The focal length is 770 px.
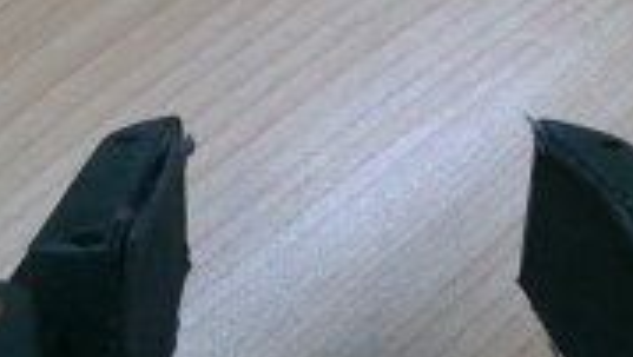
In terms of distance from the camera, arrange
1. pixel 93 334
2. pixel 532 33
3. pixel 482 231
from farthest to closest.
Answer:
pixel 532 33, pixel 482 231, pixel 93 334

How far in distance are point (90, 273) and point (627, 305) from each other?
52mm

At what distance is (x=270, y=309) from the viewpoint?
0.14 metres

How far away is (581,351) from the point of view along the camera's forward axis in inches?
3.44

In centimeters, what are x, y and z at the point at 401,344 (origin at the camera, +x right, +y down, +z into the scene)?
(1.4, 2.8, 13.4)

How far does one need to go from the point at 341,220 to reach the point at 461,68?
0.04m

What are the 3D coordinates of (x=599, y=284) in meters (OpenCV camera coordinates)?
(0.030, 0.011, 0.083)

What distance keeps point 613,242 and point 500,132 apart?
0.255 feet

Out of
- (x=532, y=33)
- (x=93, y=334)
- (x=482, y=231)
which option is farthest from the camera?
(x=532, y=33)

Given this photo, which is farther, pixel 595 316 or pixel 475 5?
pixel 475 5

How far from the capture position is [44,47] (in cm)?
17.3

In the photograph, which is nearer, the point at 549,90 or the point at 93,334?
the point at 93,334

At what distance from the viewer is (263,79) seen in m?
0.17

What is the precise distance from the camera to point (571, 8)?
17.2cm

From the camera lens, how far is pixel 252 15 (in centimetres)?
17.6

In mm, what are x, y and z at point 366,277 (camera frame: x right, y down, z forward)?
(9, 18, 141)

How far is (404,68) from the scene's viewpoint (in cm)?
16.5

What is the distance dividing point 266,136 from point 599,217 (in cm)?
8.6

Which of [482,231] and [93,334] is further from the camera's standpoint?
[482,231]

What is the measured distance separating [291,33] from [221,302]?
0.214 ft

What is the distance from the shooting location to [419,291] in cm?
13.8

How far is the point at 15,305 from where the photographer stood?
2.71 inches
